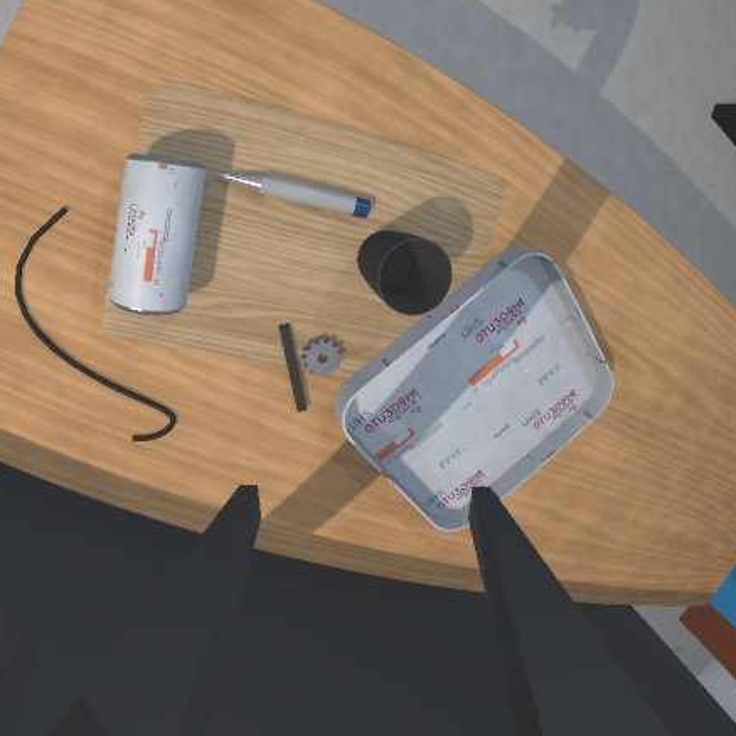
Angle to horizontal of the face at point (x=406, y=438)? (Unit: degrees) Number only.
0

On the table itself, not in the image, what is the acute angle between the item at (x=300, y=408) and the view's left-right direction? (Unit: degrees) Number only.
82

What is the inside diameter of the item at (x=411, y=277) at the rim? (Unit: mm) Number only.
60

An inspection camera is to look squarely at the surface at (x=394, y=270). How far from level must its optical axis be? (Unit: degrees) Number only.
89

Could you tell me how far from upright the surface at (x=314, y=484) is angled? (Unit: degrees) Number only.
90

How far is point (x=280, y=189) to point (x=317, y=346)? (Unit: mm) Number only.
147

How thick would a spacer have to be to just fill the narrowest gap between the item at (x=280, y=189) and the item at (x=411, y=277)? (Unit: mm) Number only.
17

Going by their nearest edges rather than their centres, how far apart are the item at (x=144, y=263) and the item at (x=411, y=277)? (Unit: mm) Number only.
143

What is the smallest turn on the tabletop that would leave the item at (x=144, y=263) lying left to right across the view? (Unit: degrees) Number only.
78

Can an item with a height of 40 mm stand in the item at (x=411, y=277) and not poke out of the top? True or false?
true

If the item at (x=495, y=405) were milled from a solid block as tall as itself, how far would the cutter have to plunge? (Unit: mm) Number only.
30

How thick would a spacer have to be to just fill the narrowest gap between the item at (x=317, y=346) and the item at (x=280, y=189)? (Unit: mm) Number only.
116

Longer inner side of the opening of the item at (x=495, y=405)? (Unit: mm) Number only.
263

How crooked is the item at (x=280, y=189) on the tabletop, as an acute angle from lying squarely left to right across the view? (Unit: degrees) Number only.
16

